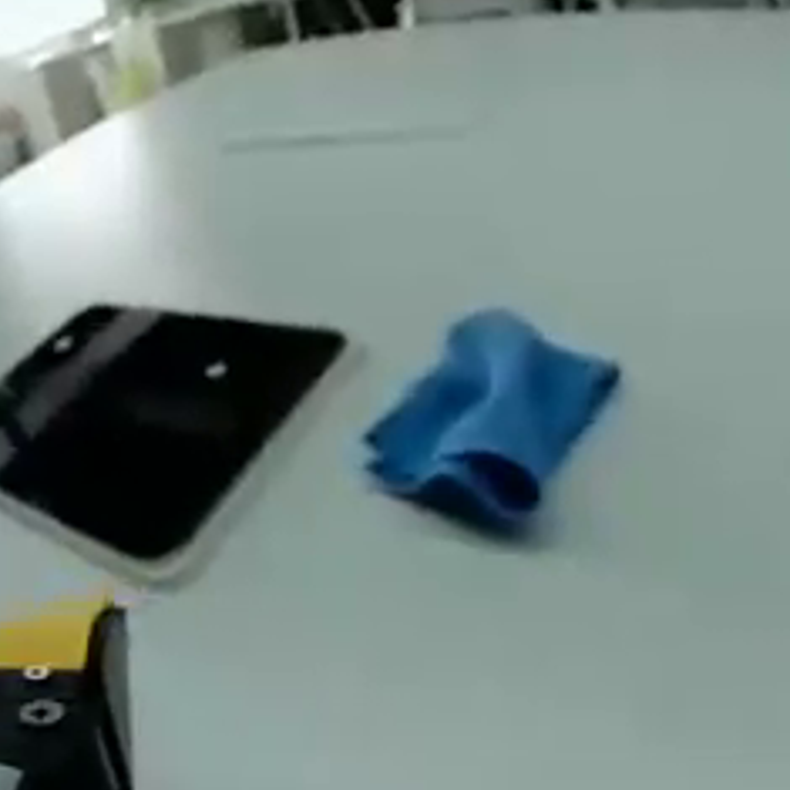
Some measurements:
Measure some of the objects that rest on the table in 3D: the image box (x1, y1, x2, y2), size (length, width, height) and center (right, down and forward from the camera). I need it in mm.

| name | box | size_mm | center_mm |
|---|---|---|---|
| blue cloth | [366, 309, 619, 535] | [89, 75, 32] | [36, 9, 270] |

